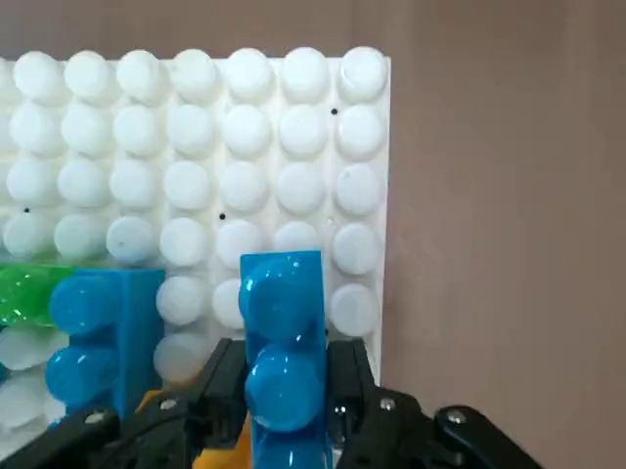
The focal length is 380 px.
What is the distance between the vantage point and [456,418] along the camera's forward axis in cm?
9.3

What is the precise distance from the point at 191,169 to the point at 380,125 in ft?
0.34

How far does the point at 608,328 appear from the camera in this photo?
219 millimetres

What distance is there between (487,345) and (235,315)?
0.490ft

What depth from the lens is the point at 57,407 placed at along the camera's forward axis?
20.9 centimetres

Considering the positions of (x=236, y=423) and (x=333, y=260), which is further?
(x=333, y=260)

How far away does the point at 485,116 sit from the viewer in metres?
0.23

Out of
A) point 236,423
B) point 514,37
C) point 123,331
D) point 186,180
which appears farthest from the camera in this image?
point 514,37

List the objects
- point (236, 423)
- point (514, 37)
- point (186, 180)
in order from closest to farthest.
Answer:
point (236, 423), point (186, 180), point (514, 37)

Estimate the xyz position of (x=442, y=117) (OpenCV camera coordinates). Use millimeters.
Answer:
(78, -74, 232)

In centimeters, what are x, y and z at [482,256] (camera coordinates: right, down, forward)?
(10.0, 1.1, 22.7)

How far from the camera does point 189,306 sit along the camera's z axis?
0.20 metres

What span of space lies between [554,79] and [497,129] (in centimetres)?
4.5

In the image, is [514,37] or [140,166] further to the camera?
[514,37]

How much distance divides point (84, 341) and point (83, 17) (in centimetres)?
21.7

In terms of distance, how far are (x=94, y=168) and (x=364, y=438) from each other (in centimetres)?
20.6

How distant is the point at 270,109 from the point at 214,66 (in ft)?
0.13

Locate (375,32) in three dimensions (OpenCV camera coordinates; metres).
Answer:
(0.037, -0.130, 0.237)

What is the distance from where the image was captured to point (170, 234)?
0.676 ft

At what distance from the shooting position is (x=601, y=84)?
224mm

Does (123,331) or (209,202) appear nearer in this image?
(123,331)

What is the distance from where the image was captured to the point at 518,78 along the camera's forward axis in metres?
0.23

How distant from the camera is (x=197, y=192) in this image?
20.7cm
